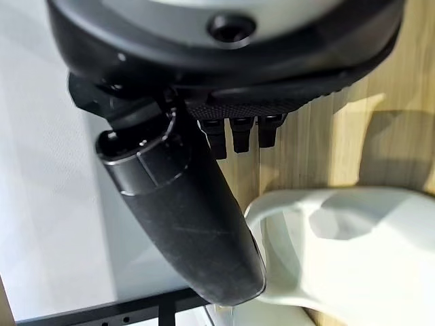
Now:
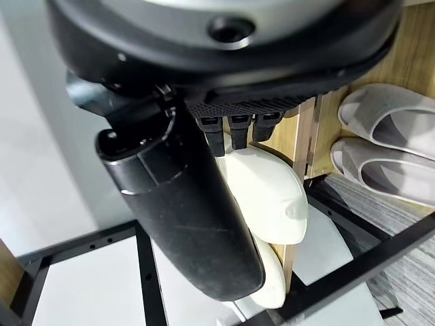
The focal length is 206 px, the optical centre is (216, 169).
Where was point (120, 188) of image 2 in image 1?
on the gripper
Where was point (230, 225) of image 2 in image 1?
on the gripper
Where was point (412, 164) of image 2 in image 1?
out of view
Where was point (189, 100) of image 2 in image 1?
on the gripper
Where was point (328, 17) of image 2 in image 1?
on the gripper
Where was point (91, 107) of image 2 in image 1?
on the gripper
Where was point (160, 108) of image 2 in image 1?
on the gripper
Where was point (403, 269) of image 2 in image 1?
out of view
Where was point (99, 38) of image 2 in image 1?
on the gripper
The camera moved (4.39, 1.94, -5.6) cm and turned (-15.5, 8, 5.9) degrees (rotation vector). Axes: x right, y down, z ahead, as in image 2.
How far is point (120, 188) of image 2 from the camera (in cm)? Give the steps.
In image 1: it moves with the camera, so can't triangulate
Depth ≈ 5.5 cm
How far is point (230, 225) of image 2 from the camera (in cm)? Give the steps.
In image 1: it moves with the camera, so can't triangulate
Depth ≈ 6.6 cm
